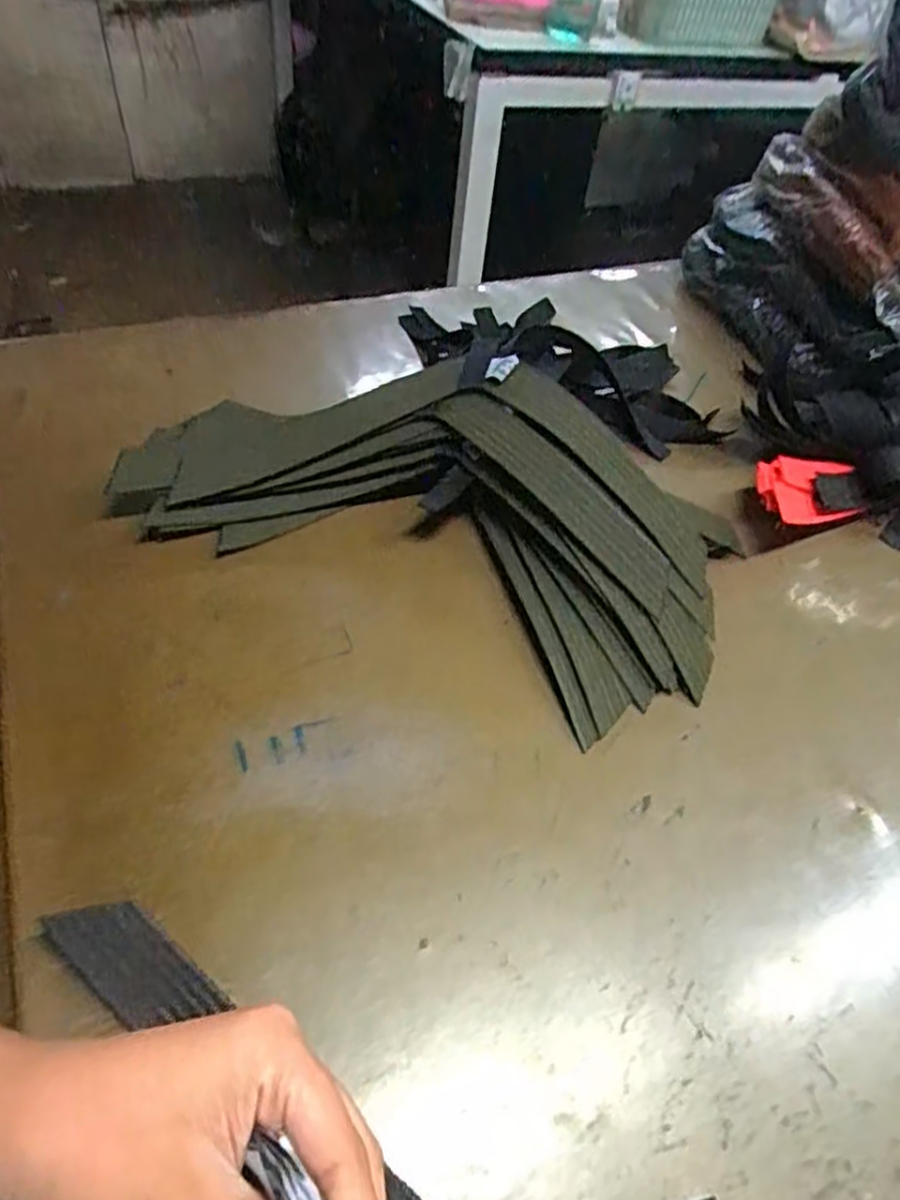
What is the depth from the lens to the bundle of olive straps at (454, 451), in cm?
44.6
